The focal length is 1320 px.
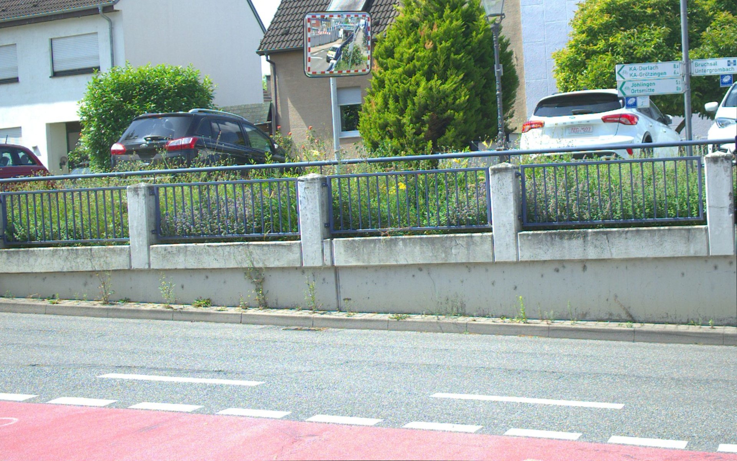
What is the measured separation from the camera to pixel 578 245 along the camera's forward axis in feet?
51.7

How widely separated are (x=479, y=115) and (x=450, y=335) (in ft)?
56.5

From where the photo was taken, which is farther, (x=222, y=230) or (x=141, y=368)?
(x=222, y=230)

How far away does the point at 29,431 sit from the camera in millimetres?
8614

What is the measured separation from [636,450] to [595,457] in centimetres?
36

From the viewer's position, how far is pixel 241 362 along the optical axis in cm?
1241

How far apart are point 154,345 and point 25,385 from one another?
3.15 m

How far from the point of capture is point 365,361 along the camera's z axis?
12643 millimetres

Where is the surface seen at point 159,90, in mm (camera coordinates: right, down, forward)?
(-5138, -3330, 32717)

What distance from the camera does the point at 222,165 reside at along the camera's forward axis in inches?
707

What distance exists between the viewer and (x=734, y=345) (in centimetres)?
1482

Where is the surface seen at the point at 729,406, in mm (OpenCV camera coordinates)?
(2844, 1400, 10278)

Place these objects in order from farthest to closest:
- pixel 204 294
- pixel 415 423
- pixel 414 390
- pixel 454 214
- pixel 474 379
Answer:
pixel 204 294, pixel 454 214, pixel 474 379, pixel 414 390, pixel 415 423

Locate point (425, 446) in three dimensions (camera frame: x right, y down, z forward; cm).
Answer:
(38, 139, 836)

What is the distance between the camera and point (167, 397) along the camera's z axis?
33.1 feet

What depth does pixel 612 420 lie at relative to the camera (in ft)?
31.4

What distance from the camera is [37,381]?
11.0 meters

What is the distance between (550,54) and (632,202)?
21253mm

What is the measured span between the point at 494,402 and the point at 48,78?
1514 inches

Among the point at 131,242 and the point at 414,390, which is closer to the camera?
the point at 414,390

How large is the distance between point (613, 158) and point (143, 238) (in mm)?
6371

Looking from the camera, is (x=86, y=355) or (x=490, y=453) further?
(x=86, y=355)

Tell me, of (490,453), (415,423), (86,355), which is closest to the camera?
(490,453)
